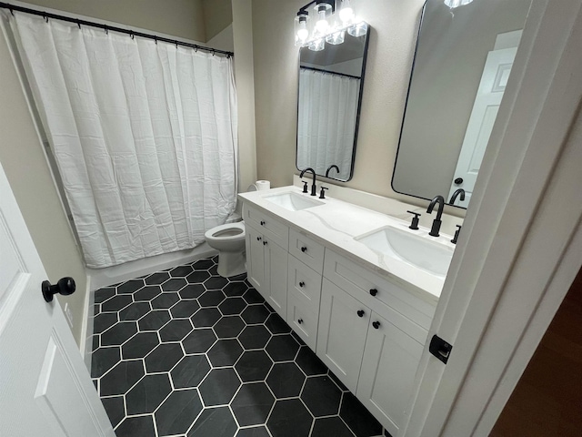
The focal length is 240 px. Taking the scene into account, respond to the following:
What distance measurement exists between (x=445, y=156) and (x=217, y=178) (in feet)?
6.28

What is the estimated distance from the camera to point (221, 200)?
249 cm

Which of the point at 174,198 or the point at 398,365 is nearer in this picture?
the point at 398,365

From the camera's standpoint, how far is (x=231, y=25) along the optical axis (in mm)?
2084

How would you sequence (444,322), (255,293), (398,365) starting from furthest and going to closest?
(255,293), (398,365), (444,322)

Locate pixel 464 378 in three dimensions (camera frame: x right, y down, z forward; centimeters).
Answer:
(33, 31, 46)

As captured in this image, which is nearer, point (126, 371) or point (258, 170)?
point (126, 371)

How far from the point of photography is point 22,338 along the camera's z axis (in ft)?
1.59

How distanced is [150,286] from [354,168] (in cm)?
196

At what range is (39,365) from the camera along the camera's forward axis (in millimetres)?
538

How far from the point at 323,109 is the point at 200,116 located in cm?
110

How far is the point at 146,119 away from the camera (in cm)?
190

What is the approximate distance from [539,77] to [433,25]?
109 cm

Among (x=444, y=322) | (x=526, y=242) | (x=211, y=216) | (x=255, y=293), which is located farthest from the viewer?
(x=211, y=216)

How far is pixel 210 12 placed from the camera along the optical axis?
2.34m

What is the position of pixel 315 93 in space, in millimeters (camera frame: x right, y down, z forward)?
(180, -932, 1800)

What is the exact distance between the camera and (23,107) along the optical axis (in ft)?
4.57

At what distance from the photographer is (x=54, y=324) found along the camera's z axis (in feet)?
2.10

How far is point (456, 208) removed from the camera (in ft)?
3.80

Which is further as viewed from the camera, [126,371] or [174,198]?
[174,198]

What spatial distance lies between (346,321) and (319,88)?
61.5 inches

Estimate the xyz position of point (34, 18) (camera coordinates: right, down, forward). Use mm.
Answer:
(-1537, -1195, 1444)

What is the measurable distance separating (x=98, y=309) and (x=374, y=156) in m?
2.28
